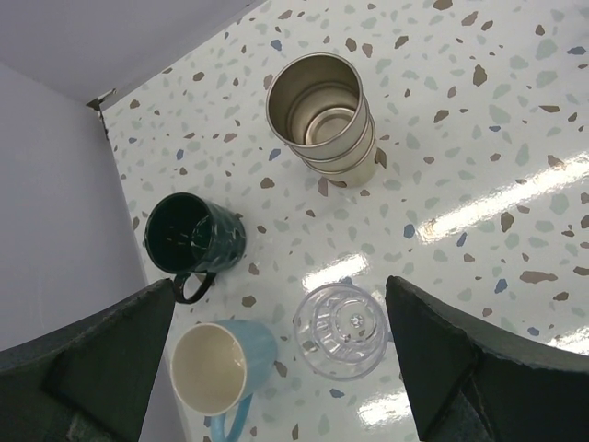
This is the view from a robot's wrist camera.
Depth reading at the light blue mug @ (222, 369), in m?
I'd say 0.386m.
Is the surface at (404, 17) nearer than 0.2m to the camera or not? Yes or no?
no
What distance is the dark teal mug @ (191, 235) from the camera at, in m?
Approximately 0.460m.
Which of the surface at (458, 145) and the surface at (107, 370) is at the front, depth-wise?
I'd say the surface at (107, 370).
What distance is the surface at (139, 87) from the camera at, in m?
It's 0.550m away.
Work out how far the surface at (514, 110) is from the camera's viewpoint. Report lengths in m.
It's about 0.374m away.
